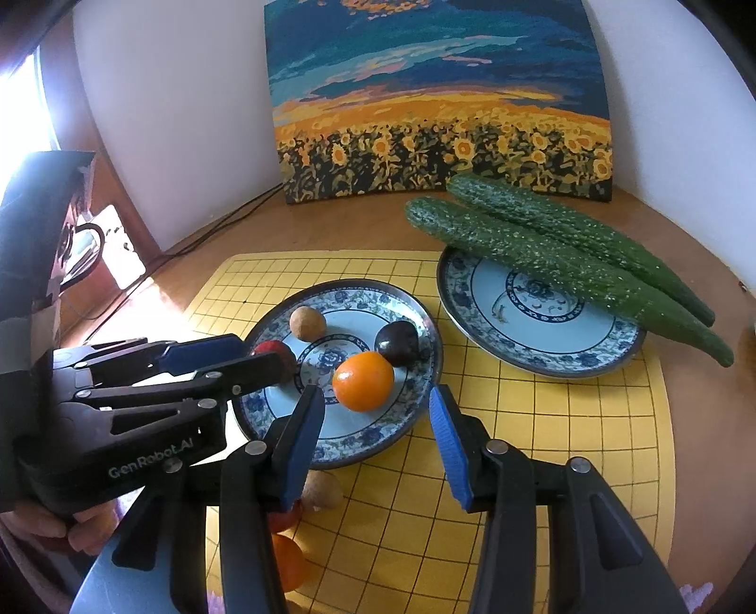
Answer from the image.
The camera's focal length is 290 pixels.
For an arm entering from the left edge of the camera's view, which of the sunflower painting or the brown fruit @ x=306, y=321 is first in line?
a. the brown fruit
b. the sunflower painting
a
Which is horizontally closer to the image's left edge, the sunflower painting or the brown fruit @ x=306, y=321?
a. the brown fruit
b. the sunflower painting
a
